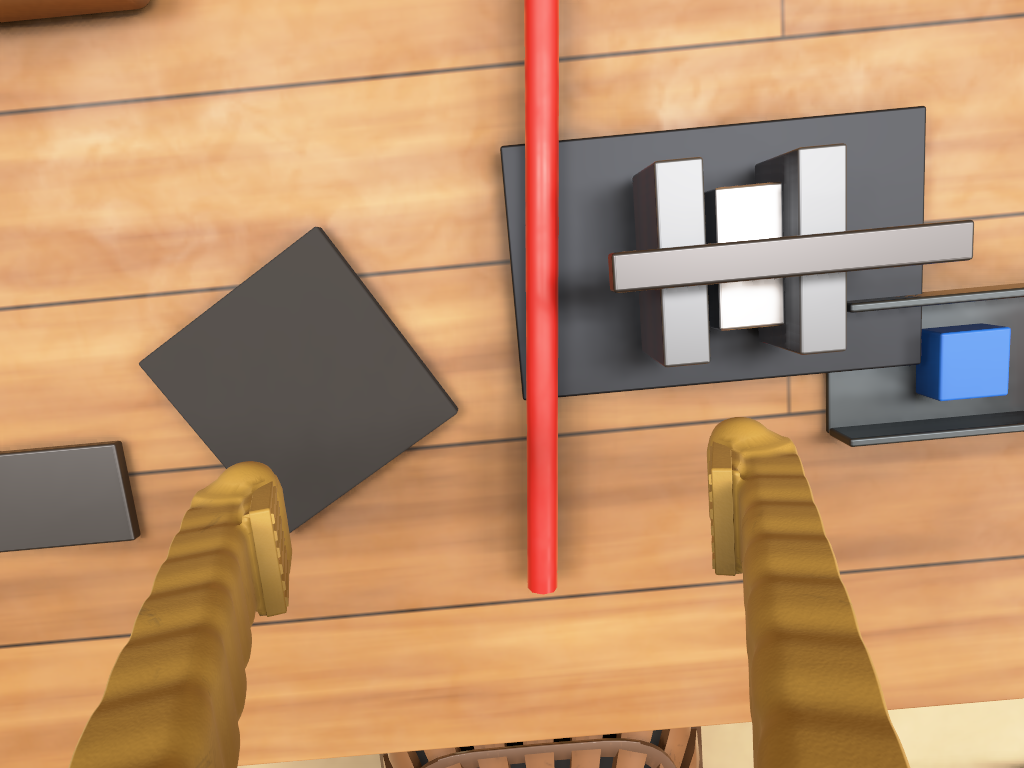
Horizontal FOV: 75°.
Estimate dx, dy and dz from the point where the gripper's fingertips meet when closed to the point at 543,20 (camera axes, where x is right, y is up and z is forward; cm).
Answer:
(2.3, 24.3, 14.6)

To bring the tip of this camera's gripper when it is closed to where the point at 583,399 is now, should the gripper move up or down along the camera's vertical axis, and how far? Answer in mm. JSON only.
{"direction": "up", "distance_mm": 28}

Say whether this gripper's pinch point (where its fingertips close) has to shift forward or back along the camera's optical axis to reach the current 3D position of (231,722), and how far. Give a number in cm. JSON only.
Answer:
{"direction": "back", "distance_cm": 10.5}

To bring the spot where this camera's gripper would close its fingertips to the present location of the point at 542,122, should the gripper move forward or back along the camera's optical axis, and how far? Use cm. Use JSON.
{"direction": "forward", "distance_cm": 15.6}

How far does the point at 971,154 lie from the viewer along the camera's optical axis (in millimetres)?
428

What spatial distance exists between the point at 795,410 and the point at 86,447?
1.574ft

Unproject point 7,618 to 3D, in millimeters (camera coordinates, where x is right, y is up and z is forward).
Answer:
(-363, -169, 482)

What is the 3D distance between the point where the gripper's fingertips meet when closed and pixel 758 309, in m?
0.225

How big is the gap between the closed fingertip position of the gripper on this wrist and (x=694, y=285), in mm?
167

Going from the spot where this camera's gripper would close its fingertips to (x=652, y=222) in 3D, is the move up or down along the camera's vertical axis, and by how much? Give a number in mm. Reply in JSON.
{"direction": "up", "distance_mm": 126}

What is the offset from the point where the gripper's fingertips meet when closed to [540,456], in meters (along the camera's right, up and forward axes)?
(0.023, -0.008, 0.193)

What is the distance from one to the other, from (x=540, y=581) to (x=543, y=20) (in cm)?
34.0

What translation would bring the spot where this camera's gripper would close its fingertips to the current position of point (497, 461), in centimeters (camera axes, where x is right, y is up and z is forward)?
(-0.5, -1.5, 23.2)

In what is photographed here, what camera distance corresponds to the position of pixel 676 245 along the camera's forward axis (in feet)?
1.170

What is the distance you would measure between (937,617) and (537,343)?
0.360 metres

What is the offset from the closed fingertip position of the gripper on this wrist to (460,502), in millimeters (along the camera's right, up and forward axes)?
(-31, -45, 238)

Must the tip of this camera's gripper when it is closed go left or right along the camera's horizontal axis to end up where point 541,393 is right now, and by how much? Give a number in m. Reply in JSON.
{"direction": "right", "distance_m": 0.023}

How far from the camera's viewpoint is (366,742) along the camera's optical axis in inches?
19.78

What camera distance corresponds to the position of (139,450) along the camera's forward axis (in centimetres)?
46.0

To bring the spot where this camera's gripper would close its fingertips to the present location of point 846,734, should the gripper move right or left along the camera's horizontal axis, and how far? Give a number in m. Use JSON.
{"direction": "right", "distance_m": 0.048}
